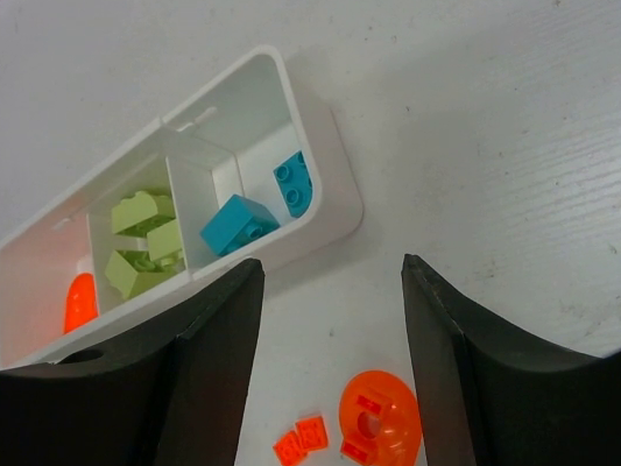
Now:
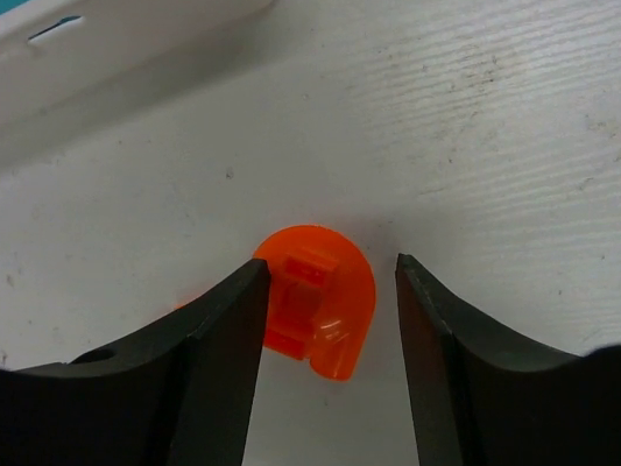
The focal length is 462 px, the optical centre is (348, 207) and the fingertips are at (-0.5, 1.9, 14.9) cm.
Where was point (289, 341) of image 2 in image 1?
[360, 452]
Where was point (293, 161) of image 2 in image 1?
[369, 326]
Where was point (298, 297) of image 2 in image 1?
[367, 423]
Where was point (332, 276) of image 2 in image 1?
[388, 408]
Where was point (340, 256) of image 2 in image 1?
[395, 394]
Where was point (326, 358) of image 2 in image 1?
out of view
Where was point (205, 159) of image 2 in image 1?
[318, 323]
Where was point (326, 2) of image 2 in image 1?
[388, 226]
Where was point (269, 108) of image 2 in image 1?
[355, 291]
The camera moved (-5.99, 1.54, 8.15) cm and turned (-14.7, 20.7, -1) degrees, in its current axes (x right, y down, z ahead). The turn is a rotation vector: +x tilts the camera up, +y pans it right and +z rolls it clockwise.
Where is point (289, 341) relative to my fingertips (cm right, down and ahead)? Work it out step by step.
In image 1: (360, 452)
Lens distortion: small
With the camera's turn undone = (360, 452) rotated by (14.7, -20.7, 1) degrees = (190, 323)
Shift in x = 190 - 289 = -99 px
Pixels from centre = 190 - 348 = -158 px
Depth = (focal length * move right - pixels from centre * move ahead) / shift = (462 * (-5.99) - (-158) * 8.15) / (-99) = (-2767.38 - (-1287.7)) / (-99) = -1479.68 / (-99) = 14.9 cm
Right of the camera = (x - centre x) * depth / focal length = (289 - 348) * 14.9 / 462 = -1.9 cm
Down from the camera = (y - centre y) * depth / focal length = (341 - 207) * 14.9 / 462 = 4.3 cm
From the fingertips = (right, down, depth) - fingertips = (-1.9, 4.3, 14.9) - (-0.5, 1.9, 14.9) = (-1.4, 2.4, 0.0) cm
Between the fingers? maybe
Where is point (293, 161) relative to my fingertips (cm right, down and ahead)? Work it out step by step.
In image 1: (369, 326)
Lens distortion: small
With the camera's turn undone = (369, 326) rotated by (14.7, -20.7, 1) degrees = (197, 205)
Shift in x = 197 - 293 = -96 px
Pixels from centre = 197 - 348 = -151 px
Depth = (focal length * move right - pixels from centre * move ahead) / shift = (462 * (-5.99) - (-151) * 8.15) / (-96) = (-2767.38 - (-1230.65)) / (-96) = -1536.73 / (-96) = 16.0 cm
Right of the camera = (x - centre x) * depth / focal length = (293 - 348) * 16.0 / 462 = -1.9 cm
Down from the camera = (y - centre y) * depth / focal length = (161 - 207) * 16.0 / 462 = -1.6 cm
From the fingertips = (right, down, depth) - fingertips = (-1.9, -1.6, 16.0) - (-0.5, 1.9, 14.9) = (-1.4, -3.5, 1.1) cm
Between the fingers? no
